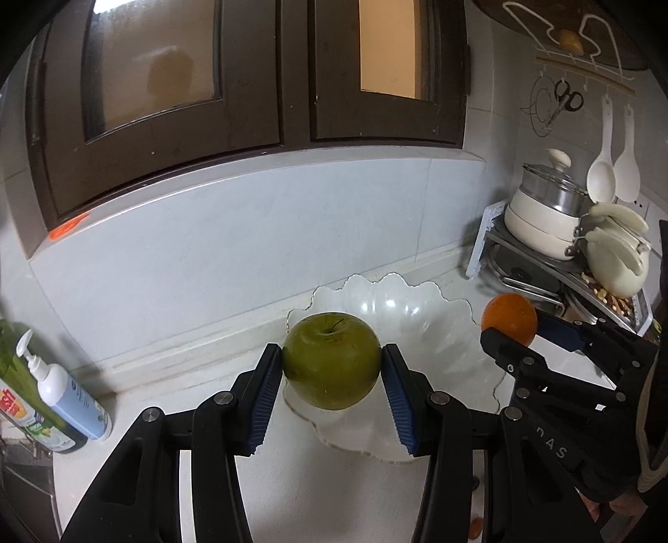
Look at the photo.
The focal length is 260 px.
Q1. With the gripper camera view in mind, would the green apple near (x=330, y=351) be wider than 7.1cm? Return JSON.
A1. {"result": false}

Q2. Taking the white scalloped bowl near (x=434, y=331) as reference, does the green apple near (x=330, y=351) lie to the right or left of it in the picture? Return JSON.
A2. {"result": "left"}

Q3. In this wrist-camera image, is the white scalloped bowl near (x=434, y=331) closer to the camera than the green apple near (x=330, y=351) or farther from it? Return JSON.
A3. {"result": "farther"}

